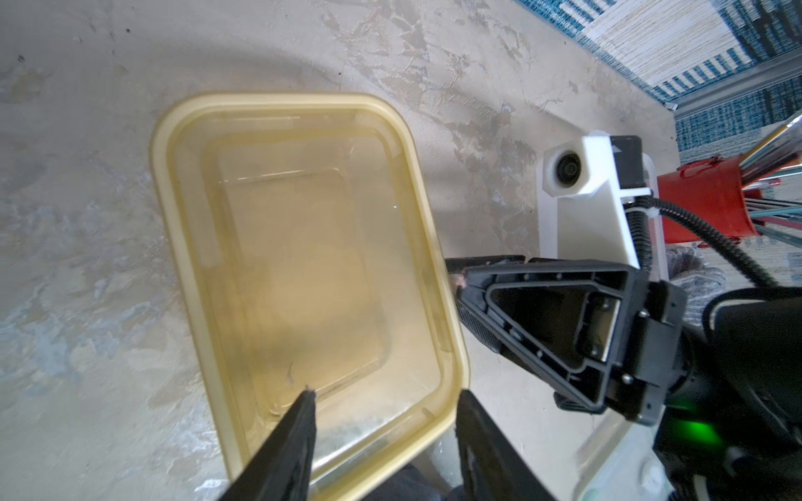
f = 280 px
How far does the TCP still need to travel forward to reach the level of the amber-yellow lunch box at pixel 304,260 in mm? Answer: 99 mm.
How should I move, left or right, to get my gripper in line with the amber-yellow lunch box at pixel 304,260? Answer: Left.
